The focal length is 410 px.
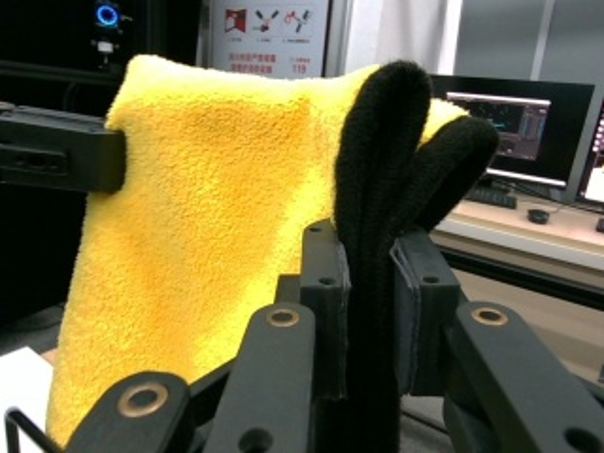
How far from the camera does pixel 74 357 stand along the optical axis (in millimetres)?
157

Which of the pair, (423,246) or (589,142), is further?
(589,142)

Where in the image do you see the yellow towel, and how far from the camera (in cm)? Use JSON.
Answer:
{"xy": [208, 218], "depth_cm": 14.1}

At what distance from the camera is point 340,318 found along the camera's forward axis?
0.248 feet

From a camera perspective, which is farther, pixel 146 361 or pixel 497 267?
pixel 497 267

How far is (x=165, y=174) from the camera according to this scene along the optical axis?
152 millimetres

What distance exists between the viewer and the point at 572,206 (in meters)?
1.41

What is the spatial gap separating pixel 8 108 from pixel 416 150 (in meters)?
0.16

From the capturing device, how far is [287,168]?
0.423ft

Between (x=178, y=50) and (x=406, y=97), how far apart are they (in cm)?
157.7

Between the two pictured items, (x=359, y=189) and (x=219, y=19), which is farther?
(x=219, y=19)

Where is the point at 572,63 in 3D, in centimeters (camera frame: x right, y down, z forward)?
(102.3, -61.7, 148.2)

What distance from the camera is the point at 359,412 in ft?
0.30

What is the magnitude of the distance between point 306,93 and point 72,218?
5.755 feet

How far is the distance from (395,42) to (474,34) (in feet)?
1.77

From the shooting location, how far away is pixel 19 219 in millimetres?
1489

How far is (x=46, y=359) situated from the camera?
24.42 inches

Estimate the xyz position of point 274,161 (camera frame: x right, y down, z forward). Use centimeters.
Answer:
(-0.8, -2.1, 13.1)
